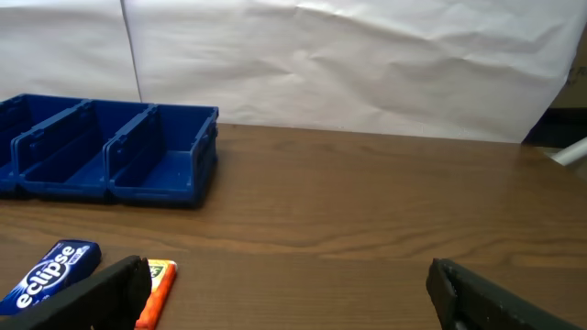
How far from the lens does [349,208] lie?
16.00 inches

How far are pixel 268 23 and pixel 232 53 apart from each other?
8.3 centimetres

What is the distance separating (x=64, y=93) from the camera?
0.579 meters

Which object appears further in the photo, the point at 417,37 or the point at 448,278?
the point at 417,37

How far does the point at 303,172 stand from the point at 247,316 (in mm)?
254

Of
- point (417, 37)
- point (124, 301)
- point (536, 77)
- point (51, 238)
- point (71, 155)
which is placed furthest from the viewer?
point (536, 77)

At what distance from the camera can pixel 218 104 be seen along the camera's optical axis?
1.933ft

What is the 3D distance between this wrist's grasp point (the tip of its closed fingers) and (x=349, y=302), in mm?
213

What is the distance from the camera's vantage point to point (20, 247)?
0.306m

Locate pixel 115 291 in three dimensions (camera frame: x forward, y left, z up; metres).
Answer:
(0.080, 0.047, -0.033)

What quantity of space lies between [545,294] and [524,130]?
0.455m

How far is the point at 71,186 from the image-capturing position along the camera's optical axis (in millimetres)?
347

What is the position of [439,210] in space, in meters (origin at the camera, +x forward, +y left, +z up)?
(0.419, -0.207, -0.059)

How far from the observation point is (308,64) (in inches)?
21.77

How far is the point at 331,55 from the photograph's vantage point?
545 mm

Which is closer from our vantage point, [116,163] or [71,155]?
[116,163]

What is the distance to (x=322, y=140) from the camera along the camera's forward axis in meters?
0.584

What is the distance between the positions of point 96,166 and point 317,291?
0.366 meters

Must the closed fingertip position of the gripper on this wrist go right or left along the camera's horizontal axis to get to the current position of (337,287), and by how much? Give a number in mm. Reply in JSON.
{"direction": "right", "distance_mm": 44}

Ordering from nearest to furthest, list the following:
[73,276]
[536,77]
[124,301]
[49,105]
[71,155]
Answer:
[124,301]
[73,276]
[71,155]
[49,105]
[536,77]

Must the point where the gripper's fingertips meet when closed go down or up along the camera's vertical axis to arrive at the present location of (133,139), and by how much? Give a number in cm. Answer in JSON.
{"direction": "up", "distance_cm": 6.7}

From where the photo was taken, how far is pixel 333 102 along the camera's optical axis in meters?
0.592

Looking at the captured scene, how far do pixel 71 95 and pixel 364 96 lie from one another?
573 millimetres

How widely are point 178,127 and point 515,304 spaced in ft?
1.566

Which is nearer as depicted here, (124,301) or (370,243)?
(124,301)

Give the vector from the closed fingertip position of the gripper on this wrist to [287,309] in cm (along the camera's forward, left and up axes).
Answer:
(17.1, 0.4, -9.7)

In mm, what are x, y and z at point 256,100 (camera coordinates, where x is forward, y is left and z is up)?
(587, 69, 132)
